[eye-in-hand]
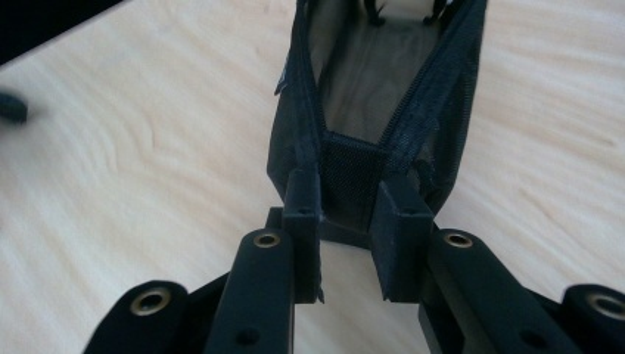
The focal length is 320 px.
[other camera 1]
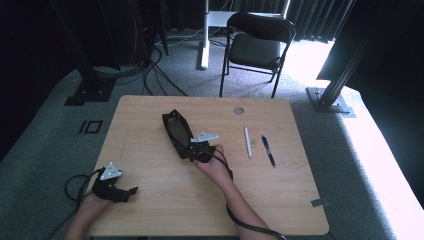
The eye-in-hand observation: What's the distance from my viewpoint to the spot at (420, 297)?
7.8 centimeters

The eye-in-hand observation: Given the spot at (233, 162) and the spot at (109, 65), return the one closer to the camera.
The spot at (233, 162)

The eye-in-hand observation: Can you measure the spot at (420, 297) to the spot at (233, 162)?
14.3 centimeters

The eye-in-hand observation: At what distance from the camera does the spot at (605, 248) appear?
14.5 centimeters

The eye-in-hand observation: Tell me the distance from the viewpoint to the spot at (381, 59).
22.4 centimeters

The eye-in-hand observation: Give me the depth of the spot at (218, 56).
25.7 centimeters

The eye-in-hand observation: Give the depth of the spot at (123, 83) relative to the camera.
25.1 centimeters

